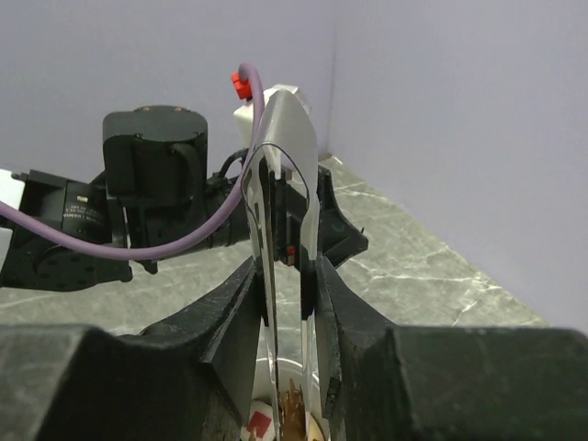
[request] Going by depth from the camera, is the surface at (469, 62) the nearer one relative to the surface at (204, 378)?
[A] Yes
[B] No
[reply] [B] No
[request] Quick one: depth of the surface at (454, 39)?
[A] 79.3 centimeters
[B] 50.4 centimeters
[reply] [B] 50.4 centimeters
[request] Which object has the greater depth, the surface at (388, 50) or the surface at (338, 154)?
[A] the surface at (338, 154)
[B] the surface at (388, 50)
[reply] [A] the surface at (338, 154)
